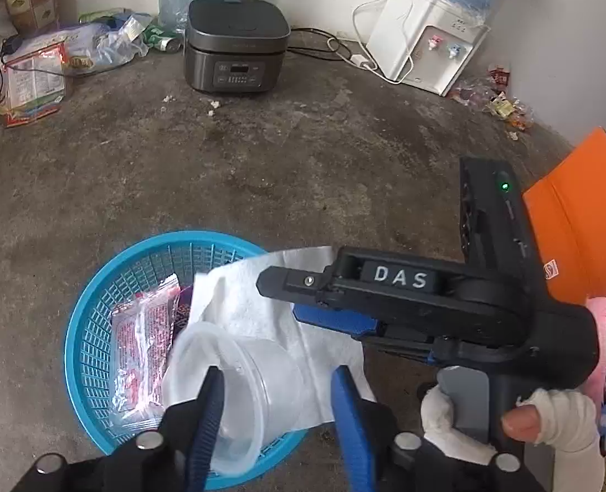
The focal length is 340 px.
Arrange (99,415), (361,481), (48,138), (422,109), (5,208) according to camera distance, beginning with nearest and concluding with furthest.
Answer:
(361,481)
(99,415)
(5,208)
(48,138)
(422,109)

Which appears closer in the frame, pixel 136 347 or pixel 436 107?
pixel 136 347

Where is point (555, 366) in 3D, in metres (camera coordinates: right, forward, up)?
(0.103, 0.103, -0.043)

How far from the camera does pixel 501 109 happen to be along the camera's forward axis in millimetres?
1241

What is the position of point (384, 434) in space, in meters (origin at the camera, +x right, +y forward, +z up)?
(0.023, 0.079, -0.049)

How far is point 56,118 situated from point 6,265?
0.41m

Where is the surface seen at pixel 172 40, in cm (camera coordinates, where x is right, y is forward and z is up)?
(-36.1, 82.4, 62.8)

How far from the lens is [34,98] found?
2.023 ft

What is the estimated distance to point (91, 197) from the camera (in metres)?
0.57

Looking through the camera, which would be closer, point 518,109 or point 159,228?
point 159,228

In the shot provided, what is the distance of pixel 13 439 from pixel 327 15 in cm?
150.6

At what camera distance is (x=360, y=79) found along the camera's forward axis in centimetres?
101.9

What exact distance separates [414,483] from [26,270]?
0.66m

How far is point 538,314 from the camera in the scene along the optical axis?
0.369 ft

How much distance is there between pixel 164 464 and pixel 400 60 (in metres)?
1.24

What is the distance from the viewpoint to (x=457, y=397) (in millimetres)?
135

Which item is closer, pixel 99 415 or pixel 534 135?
pixel 99 415

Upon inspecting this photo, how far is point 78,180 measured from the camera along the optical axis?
0.57m

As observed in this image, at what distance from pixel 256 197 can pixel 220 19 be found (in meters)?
0.45

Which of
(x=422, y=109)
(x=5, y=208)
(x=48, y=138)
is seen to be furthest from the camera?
(x=422, y=109)

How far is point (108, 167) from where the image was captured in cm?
60.6

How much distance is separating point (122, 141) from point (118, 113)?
0.354ft

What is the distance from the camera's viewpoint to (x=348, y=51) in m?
1.10
